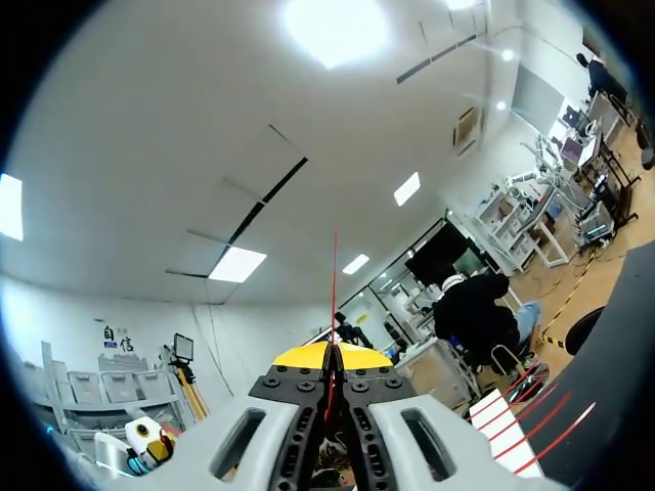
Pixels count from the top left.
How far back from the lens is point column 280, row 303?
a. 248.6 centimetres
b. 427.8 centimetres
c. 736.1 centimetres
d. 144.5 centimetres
b
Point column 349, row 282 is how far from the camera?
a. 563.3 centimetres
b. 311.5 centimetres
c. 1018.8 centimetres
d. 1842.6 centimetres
a
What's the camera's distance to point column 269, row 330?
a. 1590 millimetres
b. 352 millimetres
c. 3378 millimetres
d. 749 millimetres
c
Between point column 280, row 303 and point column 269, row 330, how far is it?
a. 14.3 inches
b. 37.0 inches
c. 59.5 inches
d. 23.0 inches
b
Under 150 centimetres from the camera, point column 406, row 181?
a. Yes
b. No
b
